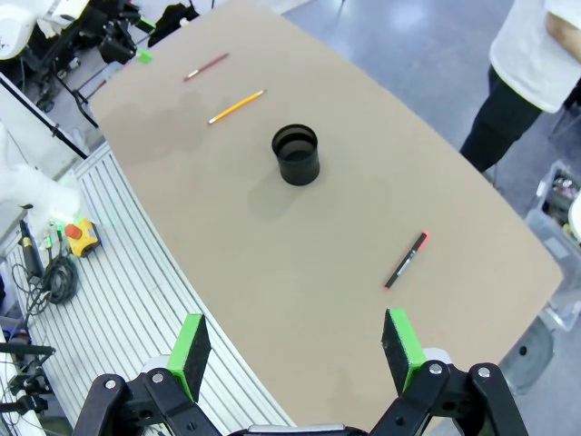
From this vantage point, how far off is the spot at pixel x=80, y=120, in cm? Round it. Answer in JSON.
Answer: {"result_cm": 205}
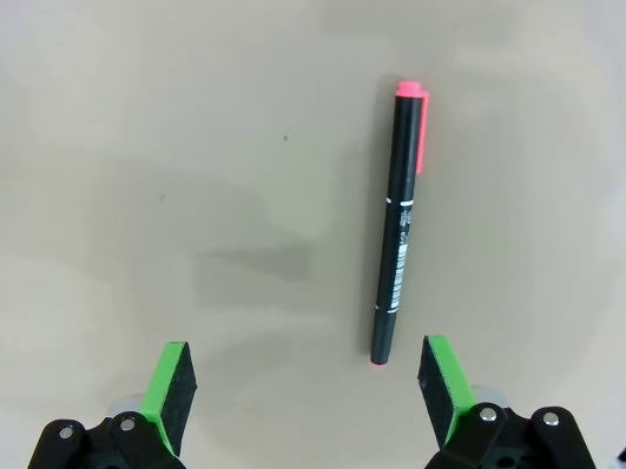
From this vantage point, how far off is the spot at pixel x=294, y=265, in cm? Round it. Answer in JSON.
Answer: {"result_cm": 19}
